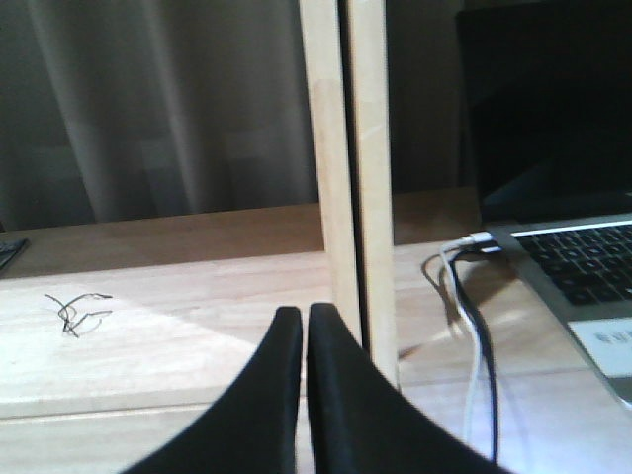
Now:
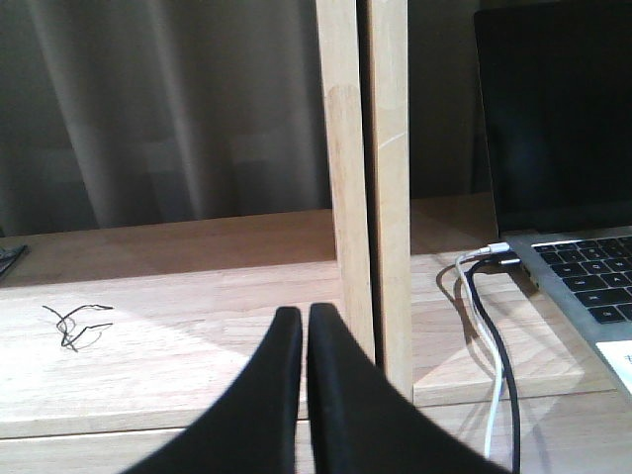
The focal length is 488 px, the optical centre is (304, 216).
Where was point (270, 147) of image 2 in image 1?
[263, 144]
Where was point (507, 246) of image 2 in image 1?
[489, 236]
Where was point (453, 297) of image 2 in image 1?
[437, 284]
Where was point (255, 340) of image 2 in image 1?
[249, 326]
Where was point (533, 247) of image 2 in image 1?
[513, 236]
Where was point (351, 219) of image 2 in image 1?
[336, 205]
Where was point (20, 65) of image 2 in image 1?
[19, 64]
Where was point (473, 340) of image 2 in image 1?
[454, 323]
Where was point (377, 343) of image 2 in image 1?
[363, 325]
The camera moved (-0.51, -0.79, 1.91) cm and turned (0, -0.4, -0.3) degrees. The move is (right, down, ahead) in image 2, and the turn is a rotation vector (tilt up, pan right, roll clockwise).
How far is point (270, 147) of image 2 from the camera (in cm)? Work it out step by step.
Match in image 1: (263, 144)
Lens distortion: small
With the camera's turn undone = (263, 144) rotated by (0, 0.4, 0.3) degrees = (267, 144)
Shift in x = 267 − 270 = -3 px, too small to triangulate
Depth ≈ 65.5 cm
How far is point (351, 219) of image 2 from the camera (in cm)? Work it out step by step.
Match in image 1: (336, 205)
Lens distortion: small
With the camera's turn undone = (336, 205) rotated by (0, 0.4, 0.3) degrees = (339, 205)
Shift in y = 205 − 219 = -14 px
Pixels from centre = 205 − 216 = -11 px
Depth = (focal length × move down − pixels from centre × move ahead) ÷ shift = (488 × (-0.79) − (-11) × 1.91) ÷ (-14) = (-385.52 − (-21.01)) ÷ (-14) = -364.51 ÷ (-14) = 26.0 cm
